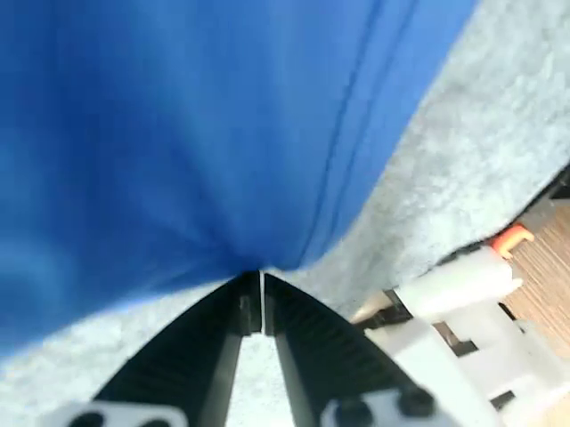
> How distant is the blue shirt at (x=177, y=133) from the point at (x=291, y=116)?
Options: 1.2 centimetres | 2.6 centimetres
2.6 centimetres
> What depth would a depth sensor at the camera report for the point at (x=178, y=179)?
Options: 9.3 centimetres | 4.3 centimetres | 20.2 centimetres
9.3 centimetres
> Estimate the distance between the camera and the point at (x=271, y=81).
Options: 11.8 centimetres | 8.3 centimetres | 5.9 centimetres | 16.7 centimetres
8.3 centimetres
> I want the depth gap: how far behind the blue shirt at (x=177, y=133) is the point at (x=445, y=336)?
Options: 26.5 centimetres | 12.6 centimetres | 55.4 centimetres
12.6 centimetres
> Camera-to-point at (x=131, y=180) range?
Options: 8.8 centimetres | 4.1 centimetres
8.8 centimetres
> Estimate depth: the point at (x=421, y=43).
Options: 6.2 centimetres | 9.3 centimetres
9.3 centimetres
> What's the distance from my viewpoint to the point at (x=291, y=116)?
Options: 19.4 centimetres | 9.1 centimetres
9.1 centimetres
